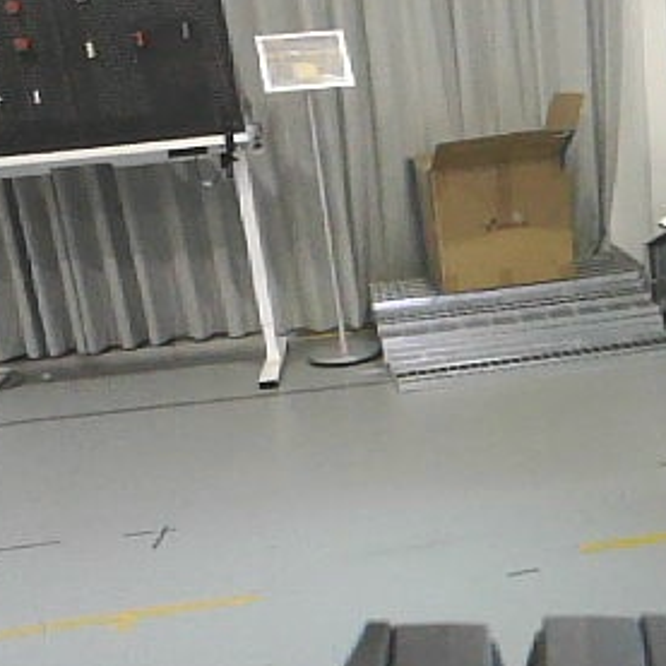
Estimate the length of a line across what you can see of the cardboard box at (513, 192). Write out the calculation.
True size: about 52.7 cm
Opposite edges: (422, 203), (570, 186)
Apparent size = sqrt((570 - 422)^2 + (203 - 186)^2) = 149 px
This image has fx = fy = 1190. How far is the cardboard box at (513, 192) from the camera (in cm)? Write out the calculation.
Depth = focal length * true size / apparent size = 1190 * 52.7 / 149 = 420.9 cm
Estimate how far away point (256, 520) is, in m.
2.86
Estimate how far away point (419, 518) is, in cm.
278.0
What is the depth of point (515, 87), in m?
4.70
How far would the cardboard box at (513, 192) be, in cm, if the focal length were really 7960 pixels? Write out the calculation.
Depth = focal length * true size / apparent size = 7960 * 52.7 / 149 = 2815.4 cm
